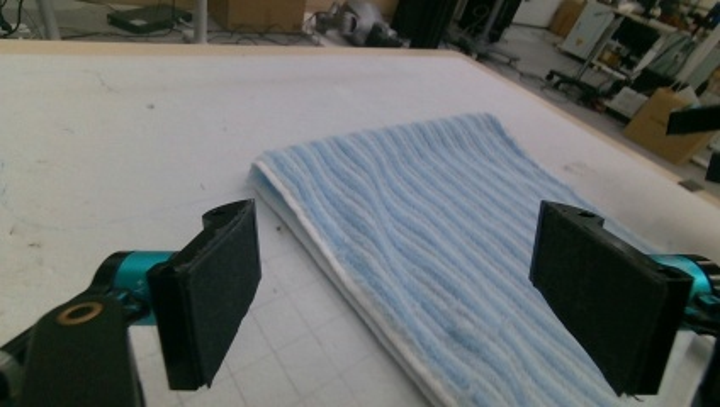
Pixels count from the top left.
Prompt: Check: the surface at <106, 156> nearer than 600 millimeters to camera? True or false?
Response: true

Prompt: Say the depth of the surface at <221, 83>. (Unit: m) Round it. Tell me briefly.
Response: The surface at <221, 83> sits 0.34 meters from the camera.

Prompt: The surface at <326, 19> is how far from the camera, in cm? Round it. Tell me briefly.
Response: The surface at <326, 19> appears at a camera distance of 244 centimeters.

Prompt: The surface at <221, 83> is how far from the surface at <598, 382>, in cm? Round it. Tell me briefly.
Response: As the crow flies, the surface at <598, 382> to the surface at <221, 83> is 36 centimeters.

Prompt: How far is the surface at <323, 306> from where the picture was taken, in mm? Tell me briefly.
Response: In camera coordinates, the surface at <323, 306> has a depth of 188 millimeters.

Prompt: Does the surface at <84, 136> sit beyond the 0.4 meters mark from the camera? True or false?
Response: false

